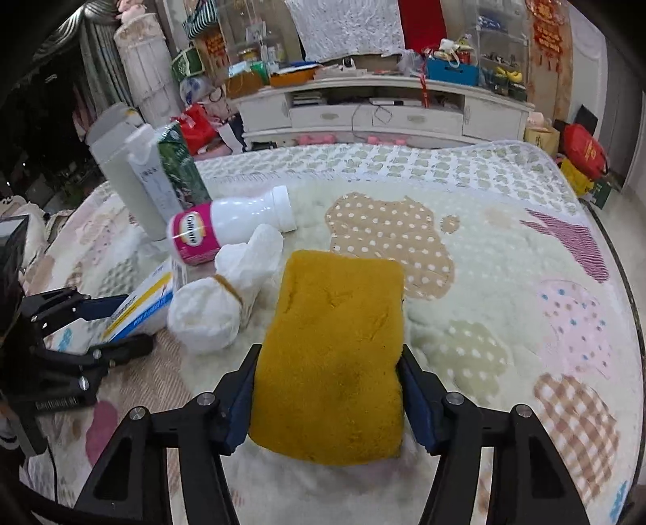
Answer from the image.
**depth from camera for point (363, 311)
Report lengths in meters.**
0.112 meters

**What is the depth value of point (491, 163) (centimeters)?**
24.7 centimeters

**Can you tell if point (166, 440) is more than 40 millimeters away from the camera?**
yep

